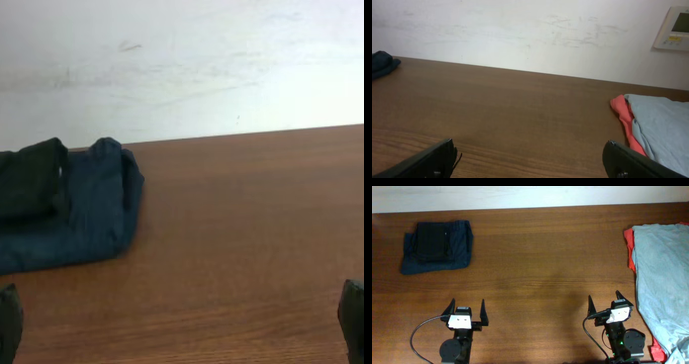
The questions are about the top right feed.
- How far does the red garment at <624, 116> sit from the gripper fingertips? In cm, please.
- That's about 37.2cm.
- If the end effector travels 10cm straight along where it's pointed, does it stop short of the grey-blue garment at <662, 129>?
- yes
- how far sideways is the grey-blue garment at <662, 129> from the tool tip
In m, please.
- 0.286m right, roughly.
